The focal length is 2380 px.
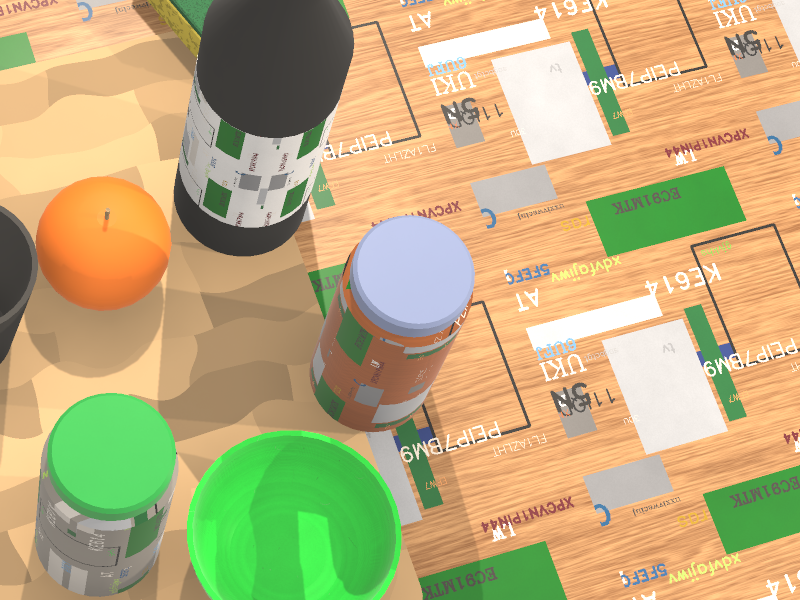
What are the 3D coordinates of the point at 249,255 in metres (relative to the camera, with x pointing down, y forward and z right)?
(-0.025, 1.338, -0.085)

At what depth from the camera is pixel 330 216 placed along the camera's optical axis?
135.9cm

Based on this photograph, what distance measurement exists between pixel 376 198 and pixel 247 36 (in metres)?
0.238

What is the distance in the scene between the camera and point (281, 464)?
1275mm

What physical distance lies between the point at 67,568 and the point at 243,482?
0.367 ft

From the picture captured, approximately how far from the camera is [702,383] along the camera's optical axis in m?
1.357

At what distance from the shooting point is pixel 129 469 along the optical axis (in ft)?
3.707

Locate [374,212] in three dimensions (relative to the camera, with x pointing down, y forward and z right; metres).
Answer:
(-0.050, 1.364, -0.015)

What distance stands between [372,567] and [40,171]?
11.64 inches

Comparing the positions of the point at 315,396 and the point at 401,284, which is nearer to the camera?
the point at 401,284

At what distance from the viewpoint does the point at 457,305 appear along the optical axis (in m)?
1.180

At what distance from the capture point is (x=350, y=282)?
3.898ft

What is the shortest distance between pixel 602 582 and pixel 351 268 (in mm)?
246

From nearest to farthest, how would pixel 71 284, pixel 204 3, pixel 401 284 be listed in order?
1. pixel 401 284
2. pixel 71 284
3. pixel 204 3

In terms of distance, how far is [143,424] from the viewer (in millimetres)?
1140

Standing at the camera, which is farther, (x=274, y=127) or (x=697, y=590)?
(x=697, y=590)

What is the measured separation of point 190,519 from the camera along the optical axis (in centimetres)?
123.0
